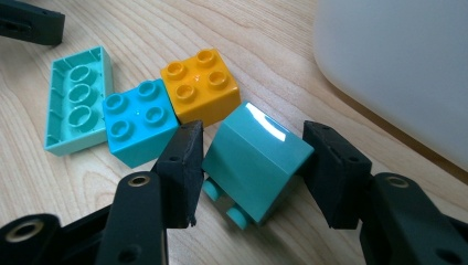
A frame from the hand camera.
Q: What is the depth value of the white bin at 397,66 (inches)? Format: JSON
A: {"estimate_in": 3.2}
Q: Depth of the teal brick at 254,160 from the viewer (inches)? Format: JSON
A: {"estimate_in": 3.0}
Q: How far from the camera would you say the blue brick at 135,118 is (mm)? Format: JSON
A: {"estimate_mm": 110}
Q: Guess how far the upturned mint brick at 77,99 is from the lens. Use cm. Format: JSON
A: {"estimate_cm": 13.6}
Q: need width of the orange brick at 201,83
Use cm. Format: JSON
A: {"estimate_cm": 3.1}
